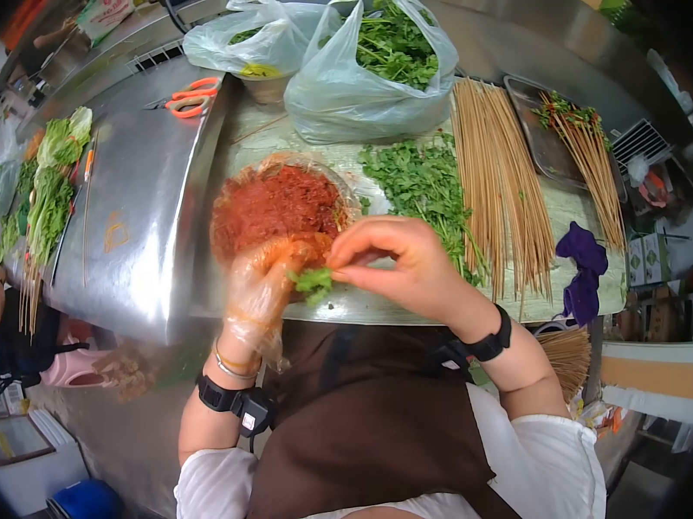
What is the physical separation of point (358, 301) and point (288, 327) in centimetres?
20.5

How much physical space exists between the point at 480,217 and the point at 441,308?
0.263 m

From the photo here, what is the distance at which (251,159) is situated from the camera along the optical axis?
1.435 ft

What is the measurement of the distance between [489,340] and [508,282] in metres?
0.212

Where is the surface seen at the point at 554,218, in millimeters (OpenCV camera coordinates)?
(423, -83, 412)

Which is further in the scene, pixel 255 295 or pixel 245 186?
pixel 245 186

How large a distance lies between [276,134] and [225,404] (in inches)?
17.78

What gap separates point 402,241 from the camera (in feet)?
0.654

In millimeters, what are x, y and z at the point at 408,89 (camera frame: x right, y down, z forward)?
(87, -233, 303)

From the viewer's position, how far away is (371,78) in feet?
0.972

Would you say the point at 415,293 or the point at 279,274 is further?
the point at 279,274

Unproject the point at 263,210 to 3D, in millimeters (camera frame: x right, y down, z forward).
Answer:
(-115, -69, 353)

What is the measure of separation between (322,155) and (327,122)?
0.221ft

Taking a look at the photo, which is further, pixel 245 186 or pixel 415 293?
pixel 245 186

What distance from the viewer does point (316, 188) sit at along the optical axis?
370 mm

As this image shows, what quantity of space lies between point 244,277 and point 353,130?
0.985 feet

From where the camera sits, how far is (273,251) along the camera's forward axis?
24.3cm

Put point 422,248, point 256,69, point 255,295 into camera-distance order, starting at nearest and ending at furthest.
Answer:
point 422,248 < point 255,295 < point 256,69

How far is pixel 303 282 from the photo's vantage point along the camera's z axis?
0.236 meters

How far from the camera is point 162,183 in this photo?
30.4 centimetres

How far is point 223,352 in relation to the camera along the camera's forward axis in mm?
227

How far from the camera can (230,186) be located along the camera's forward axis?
1.170 ft

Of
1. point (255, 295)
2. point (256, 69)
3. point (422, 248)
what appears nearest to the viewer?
point (422, 248)
